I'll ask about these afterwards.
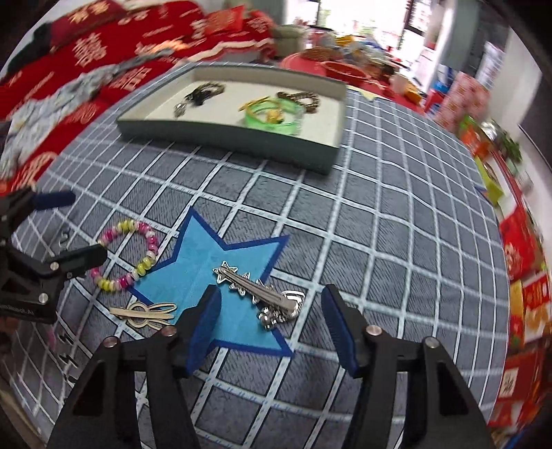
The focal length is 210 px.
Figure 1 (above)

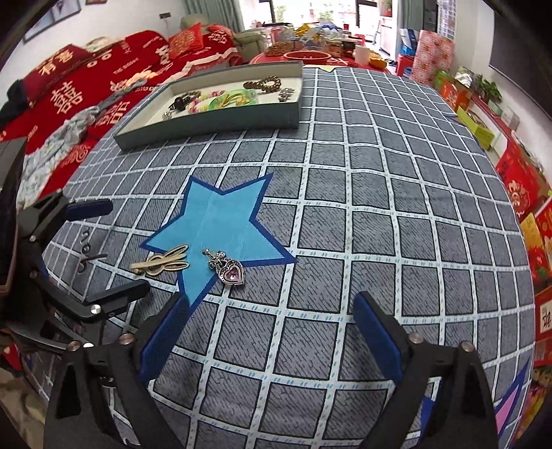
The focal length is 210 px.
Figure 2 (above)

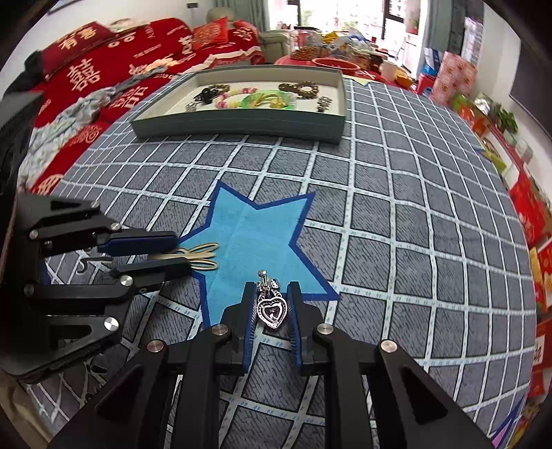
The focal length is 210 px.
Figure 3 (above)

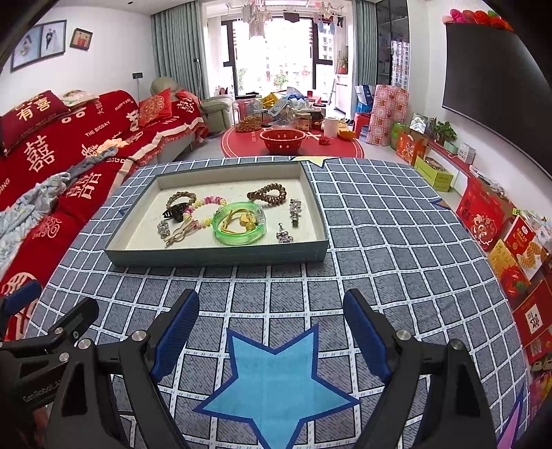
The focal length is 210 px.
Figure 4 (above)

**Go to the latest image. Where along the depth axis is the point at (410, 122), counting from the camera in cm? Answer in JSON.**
{"result_cm": 192.7}

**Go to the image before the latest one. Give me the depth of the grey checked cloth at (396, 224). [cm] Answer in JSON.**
{"result_cm": 15.1}

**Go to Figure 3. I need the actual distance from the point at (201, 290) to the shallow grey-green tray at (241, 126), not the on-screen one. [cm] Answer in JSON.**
{"result_cm": 17.8}

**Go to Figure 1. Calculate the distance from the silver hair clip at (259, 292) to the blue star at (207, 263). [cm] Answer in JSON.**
{"result_cm": 4.5}

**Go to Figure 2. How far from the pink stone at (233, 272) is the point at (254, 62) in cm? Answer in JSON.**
{"result_cm": 112.0}

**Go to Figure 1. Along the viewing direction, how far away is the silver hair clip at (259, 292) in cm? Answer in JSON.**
{"result_cm": 13.5}

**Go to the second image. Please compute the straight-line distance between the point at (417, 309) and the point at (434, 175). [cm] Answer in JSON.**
{"result_cm": 14.5}

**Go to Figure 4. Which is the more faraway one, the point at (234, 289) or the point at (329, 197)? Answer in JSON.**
{"result": "point at (329, 197)"}

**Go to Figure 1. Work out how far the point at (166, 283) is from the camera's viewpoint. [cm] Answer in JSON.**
{"result_cm": 14.1}

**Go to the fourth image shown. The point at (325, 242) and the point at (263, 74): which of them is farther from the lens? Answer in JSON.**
{"result": "point at (263, 74)"}

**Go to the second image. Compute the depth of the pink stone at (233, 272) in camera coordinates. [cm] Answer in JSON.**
{"result_cm": 14.4}

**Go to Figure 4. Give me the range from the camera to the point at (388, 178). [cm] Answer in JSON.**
{"result_cm": 39.7}

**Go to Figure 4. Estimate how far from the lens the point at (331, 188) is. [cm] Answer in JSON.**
{"result_cm": 36.7}

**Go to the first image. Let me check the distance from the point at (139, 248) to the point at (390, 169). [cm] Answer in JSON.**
{"result_cm": 27.1}

